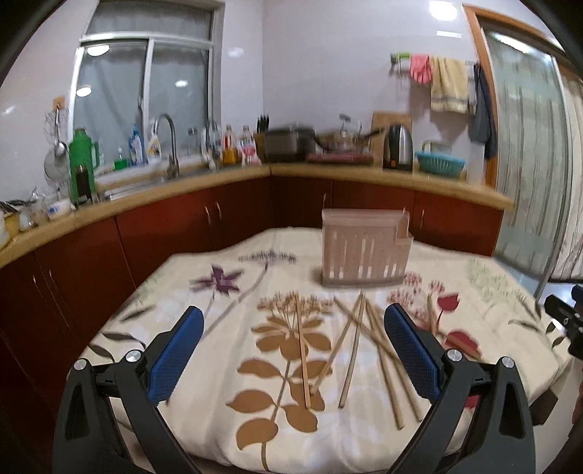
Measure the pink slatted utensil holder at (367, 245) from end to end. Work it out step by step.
Physical span ≈ 15.4 cm
Edge pixels: (367, 210), (367, 285)
Span in pixels = 285 − 210 = 75 px
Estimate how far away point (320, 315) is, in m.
0.38
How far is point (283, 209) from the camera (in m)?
1.16
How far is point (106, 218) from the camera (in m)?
0.53
